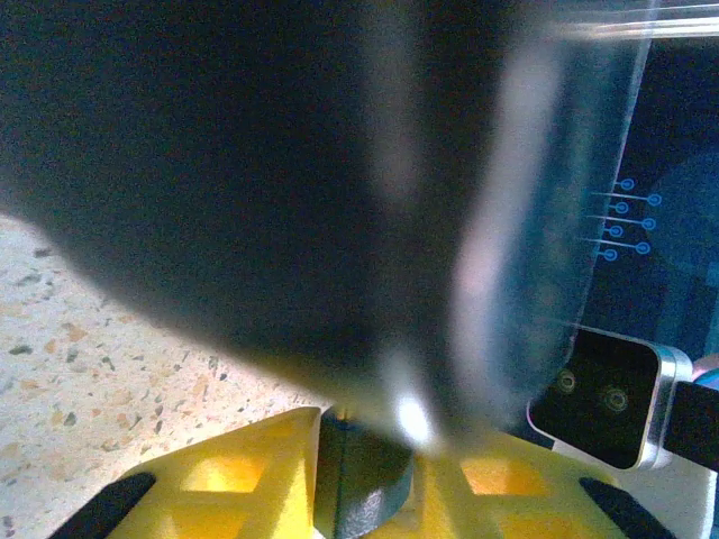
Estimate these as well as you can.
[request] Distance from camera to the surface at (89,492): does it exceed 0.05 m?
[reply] yes
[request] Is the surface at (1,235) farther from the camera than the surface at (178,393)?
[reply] no
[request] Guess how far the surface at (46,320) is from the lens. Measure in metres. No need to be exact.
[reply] It's about 0.07 m away.
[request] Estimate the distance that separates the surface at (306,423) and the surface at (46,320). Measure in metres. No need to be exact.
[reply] 0.05 m or so.
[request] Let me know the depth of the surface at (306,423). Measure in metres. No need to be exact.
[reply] Close to 0.08 m.
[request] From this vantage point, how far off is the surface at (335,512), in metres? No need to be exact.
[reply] About 0.08 m.
